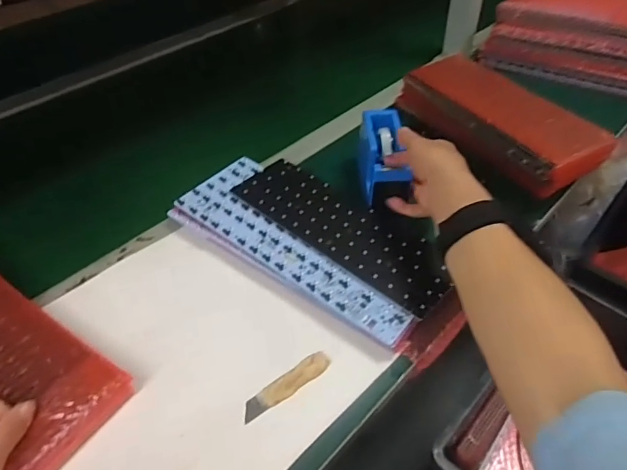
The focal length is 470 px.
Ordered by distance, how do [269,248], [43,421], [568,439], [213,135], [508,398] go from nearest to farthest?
[568,439] → [508,398] → [43,421] → [269,248] → [213,135]

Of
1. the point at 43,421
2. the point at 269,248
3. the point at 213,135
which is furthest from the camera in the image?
the point at 213,135

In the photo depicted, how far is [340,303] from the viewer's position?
0.459 m

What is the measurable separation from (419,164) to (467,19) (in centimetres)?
52.0

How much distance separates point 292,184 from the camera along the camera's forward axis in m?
0.582

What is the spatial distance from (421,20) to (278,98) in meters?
0.343

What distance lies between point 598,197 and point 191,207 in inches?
48.46

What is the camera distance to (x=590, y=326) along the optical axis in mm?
309

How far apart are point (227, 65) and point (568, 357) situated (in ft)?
2.865

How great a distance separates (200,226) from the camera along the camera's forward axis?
0.544m

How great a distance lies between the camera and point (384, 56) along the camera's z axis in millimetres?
1016

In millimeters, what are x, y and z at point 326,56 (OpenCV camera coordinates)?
(29, -392, 1033)

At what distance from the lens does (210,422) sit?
0.448 metres

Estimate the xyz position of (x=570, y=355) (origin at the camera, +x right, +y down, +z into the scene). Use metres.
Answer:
(0.167, 0.078, 0.302)

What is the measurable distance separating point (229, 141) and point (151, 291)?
1.805 feet

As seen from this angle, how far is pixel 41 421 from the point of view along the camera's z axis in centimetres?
38.5

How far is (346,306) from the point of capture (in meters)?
0.457

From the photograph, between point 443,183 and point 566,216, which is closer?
point 443,183

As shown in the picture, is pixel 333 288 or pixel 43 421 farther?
pixel 333 288

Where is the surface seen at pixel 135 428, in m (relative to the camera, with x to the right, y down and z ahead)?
(-0.158, 0.172, 0.415)

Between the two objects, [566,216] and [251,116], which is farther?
[566,216]

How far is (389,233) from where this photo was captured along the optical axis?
0.519 m

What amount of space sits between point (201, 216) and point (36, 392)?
0.791ft
